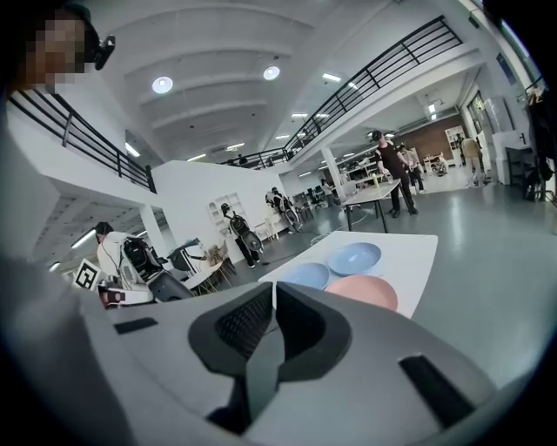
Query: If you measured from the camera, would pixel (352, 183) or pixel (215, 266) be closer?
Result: pixel (215, 266)
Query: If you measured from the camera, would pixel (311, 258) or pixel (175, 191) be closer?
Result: pixel (311, 258)
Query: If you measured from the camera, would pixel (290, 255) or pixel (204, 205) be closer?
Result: pixel (290, 255)
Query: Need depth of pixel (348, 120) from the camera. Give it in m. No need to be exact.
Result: 3.1 metres
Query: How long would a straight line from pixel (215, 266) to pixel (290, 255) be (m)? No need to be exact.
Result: 1.5 metres
